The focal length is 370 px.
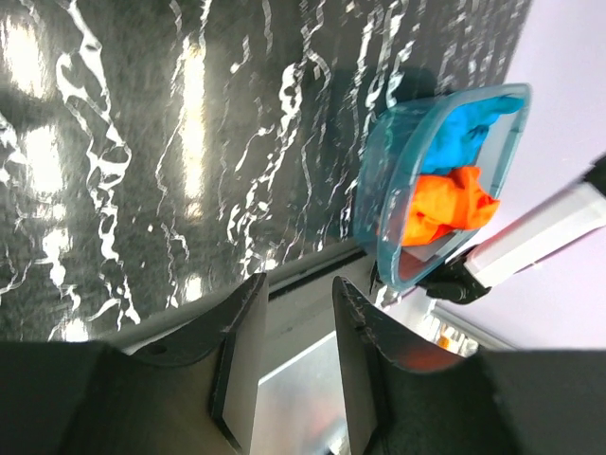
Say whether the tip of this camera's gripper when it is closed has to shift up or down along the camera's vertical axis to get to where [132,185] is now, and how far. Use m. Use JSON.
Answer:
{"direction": "up", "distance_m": 0.050}

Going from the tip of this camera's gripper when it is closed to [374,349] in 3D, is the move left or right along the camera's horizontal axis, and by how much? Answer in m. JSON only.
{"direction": "right", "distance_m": 0.017}

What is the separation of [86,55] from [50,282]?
0.463ft

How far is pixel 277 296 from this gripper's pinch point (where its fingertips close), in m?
0.29

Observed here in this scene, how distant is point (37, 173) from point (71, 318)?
4.18 inches

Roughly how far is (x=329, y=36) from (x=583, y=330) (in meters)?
0.81

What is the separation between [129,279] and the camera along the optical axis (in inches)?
10.87

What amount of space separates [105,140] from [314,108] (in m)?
0.19

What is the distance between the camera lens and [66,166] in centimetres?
21.5

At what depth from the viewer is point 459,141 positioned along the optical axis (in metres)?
0.49

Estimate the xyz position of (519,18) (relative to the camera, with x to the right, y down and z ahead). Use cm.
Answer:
(37.0, -36.6, 62.9)

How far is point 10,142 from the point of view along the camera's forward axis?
19.1cm

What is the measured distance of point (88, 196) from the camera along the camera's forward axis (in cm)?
23.1

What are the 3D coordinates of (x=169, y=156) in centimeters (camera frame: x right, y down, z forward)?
(-9.6, -5.2, 26.0)

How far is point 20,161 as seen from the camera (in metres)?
0.20

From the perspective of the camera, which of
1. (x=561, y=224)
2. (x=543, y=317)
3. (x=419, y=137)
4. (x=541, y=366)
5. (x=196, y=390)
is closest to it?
(x=541, y=366)

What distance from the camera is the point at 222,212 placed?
1.041ft

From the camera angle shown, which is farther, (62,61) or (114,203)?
(114,203)

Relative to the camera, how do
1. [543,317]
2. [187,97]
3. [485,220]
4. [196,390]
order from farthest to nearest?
[543,317], [485,220], [187,97], [196,390]

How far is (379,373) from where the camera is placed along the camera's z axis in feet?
0.24

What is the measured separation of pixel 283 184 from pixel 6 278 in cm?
22.4

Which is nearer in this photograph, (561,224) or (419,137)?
(419,137)

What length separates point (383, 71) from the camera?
40.4 cm

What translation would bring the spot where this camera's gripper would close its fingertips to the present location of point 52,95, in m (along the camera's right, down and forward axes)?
(-0.133, -0.092, 0.047)

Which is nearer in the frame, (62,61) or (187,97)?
(62,61)

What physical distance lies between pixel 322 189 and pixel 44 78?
270 mm

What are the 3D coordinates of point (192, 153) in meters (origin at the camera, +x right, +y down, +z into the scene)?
(-0.083, -0.058, 0.272)
